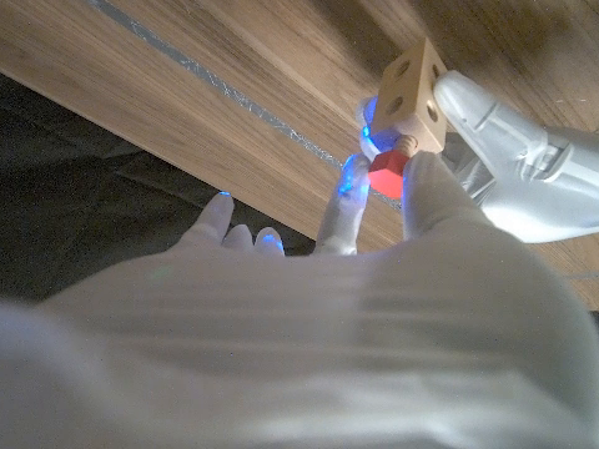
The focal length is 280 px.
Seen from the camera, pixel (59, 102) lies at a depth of 47.1 cm.
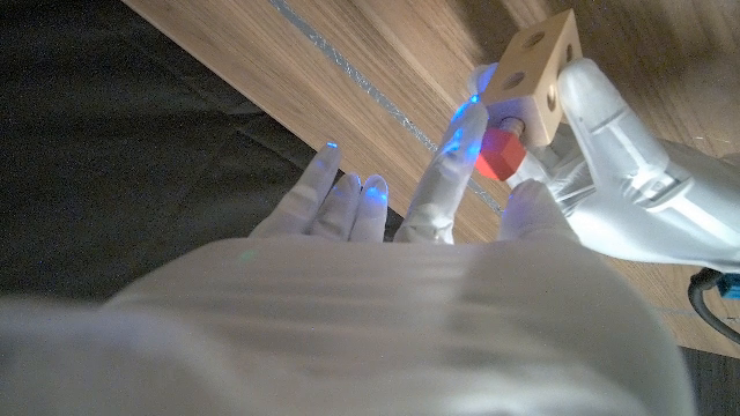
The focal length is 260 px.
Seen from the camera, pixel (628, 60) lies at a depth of 21.1 cm.
